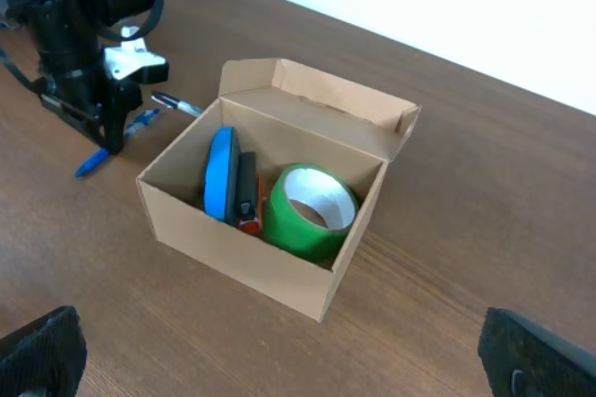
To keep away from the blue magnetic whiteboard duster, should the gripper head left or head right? right
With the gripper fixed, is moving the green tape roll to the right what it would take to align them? no
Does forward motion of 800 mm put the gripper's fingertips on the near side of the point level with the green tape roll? no
